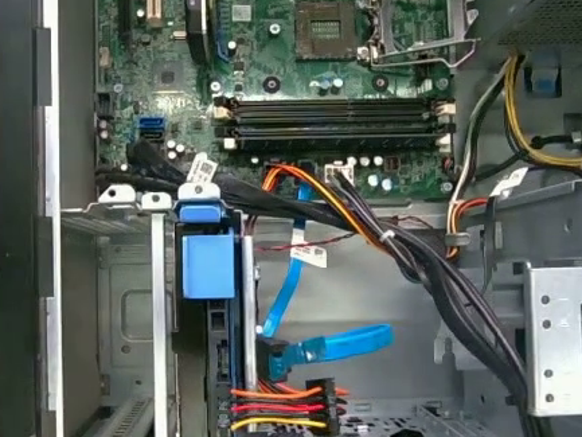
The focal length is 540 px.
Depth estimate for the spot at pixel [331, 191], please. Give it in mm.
Roughly 317 mm from the viewpoint.
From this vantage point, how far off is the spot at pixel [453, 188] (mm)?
Its depth is about 380 mm.
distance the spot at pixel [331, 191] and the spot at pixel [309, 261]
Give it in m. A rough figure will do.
It's about 0.04 m.
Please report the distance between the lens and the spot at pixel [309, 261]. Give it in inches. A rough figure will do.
It's 13 in away.
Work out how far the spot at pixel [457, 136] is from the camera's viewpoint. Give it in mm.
Approximately 390 mm.
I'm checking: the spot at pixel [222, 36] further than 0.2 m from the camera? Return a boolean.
true
